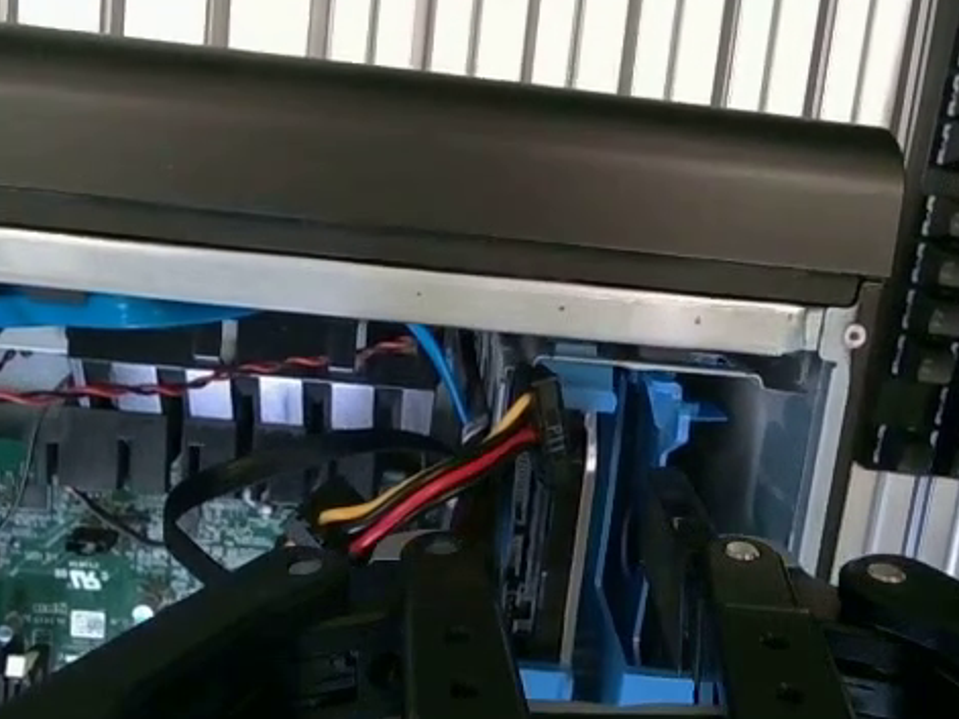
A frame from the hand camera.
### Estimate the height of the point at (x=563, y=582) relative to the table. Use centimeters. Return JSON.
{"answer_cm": 15.6}

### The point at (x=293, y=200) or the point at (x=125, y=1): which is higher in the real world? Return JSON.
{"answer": "point at (x=293, y=200)"}

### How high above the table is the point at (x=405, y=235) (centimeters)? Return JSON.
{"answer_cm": 17.5}

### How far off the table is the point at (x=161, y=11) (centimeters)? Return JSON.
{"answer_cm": 0.0}

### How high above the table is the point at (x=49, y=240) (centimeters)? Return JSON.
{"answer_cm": 17.4}

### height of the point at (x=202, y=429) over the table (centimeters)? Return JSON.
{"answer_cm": 9.7}

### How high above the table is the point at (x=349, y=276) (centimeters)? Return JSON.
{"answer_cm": 17.5}

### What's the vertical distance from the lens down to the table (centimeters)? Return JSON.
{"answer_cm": 33.1}

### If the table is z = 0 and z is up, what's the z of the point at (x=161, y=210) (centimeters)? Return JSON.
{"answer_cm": 17.5}

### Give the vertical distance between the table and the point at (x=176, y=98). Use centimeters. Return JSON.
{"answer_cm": 17.4}

